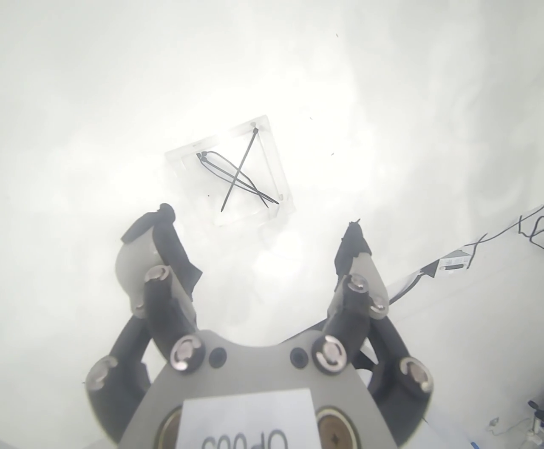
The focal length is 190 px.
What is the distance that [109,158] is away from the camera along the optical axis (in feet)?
0.603

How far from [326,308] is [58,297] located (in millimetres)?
338

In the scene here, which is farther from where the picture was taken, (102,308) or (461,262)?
(461,262)

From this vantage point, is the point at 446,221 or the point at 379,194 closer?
the point at 379,194

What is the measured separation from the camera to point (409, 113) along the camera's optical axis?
8.89 inches

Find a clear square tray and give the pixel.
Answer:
[281, 172]

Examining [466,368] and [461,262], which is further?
[466,368]

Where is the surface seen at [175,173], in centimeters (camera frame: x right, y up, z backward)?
(-9.0, 5.2, -19.8)

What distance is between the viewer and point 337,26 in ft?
0.614

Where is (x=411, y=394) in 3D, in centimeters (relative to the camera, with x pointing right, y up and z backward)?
(4.9, -5.6, -6.2)

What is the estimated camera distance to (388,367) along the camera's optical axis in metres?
0.072

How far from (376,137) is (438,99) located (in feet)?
0.290

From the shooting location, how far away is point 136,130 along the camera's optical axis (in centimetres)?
18.2

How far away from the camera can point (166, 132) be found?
0.186 metres

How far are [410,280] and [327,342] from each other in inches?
58.50

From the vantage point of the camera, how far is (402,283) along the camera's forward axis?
1.183 m

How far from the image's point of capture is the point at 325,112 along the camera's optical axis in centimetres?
20.8

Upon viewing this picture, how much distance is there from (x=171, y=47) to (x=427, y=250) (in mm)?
411
